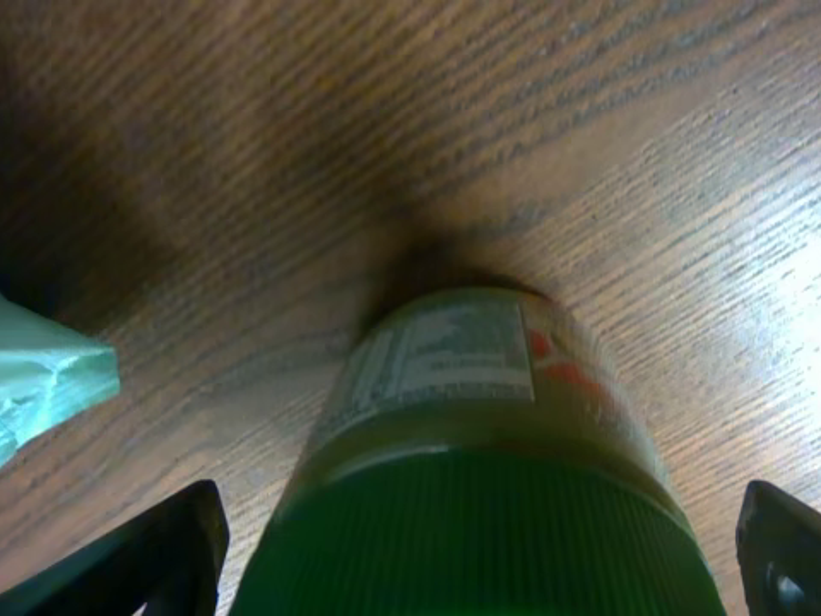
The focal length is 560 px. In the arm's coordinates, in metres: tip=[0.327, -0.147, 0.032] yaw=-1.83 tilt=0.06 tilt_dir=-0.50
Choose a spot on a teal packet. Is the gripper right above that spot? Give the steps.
Teal packet: pixel (28, 373)
Going straight down, the gripper lands at: (482, 388)
Error right in the picture ≈ -0.088 m
Error up in the picture ≈ 0.015 m
Picture right, in the arm's axes = (cos(yaw), sin(yaw)) = (cos(-1.83), sin(-1.83)) = (-0.256, -0.967)
Picture up, in the arm's axes = (-sin(yaw), cos(yaw)) = (0.967, -0.256)
Move = error right × picture right + error up × picture up = -0.088 × (-0.256, -0.967) + 0.015 × (0.967, -0.256) = (0.037, 0.081) m
Goal = tip + move = (0.327, -0.147) + (0.037, 0.081) = (0.364, -0.066) m
Distance to move = √(0.037² + 0.081²) = 0.089 m
Lined up (within 0.02 m)? 0.089 ≥ 0.02, so no
